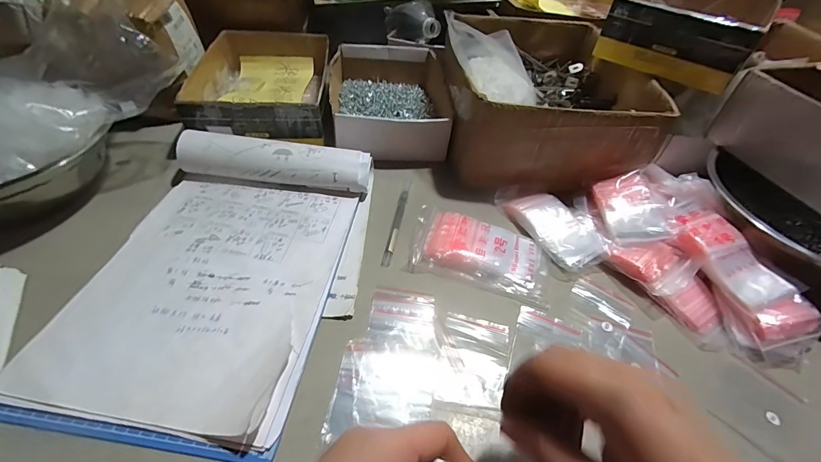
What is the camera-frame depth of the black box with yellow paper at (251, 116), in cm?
56.0
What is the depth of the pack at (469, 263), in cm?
39.7
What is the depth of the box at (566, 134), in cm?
55.6
